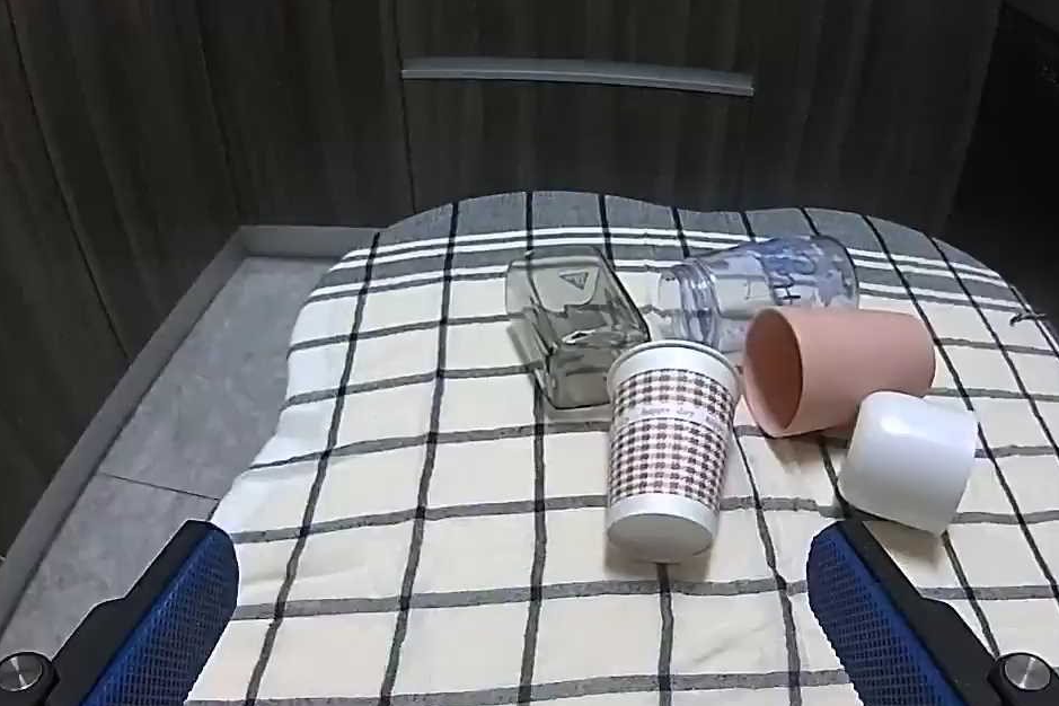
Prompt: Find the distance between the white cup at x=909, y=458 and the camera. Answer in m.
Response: 0.298 metres

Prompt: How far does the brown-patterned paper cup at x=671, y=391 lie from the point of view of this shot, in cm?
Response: 32.6 centimetres

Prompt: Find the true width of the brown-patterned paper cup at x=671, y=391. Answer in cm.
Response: 5.7 centimetres

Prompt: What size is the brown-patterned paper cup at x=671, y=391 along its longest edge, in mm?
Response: 108 millimetres

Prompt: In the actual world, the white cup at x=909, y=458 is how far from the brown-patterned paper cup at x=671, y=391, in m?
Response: 0.127 metres

